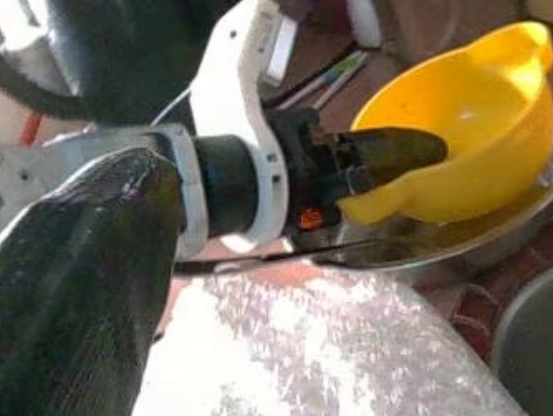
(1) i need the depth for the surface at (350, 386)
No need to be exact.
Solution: 0.24 m
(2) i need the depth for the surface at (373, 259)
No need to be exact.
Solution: 0.30 m
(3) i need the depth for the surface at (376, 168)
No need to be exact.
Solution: 0.32 m
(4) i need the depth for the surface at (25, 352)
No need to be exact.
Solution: 0.06 m
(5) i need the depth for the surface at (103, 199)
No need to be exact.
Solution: 0.08 m
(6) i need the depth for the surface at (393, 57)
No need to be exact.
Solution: 0.64 m
